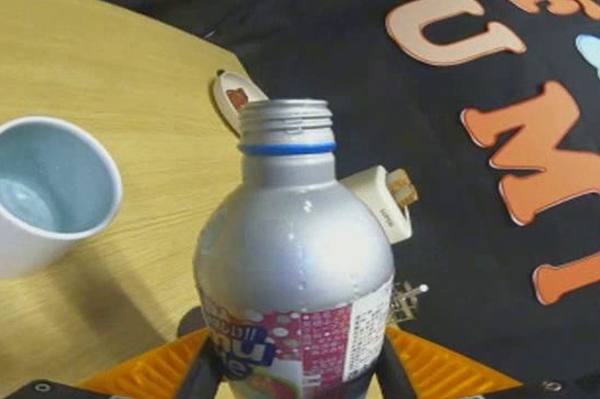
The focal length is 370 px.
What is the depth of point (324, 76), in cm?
87.4
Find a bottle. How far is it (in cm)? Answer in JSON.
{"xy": [292, 271], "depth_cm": 9.1}
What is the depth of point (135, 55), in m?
0.437
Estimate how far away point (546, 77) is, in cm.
65.0
